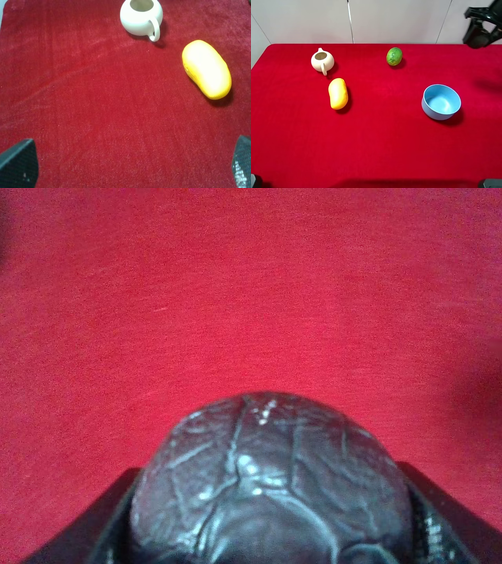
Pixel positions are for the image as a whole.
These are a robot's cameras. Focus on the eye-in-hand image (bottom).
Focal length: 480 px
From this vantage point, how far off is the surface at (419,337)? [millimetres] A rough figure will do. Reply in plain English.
269 mm or so.
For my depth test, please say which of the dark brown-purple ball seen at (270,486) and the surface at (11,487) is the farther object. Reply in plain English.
The surface at (11,487), I'd say.
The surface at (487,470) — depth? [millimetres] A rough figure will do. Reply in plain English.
Close to 280 mm.
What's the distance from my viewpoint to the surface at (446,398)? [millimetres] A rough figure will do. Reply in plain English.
Looks like 274 mm.
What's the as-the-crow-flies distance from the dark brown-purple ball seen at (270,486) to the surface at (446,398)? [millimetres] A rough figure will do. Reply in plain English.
Best guess: 220 mm.
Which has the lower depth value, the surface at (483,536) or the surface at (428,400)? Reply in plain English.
Pretty sure it's the surface at (483,536).
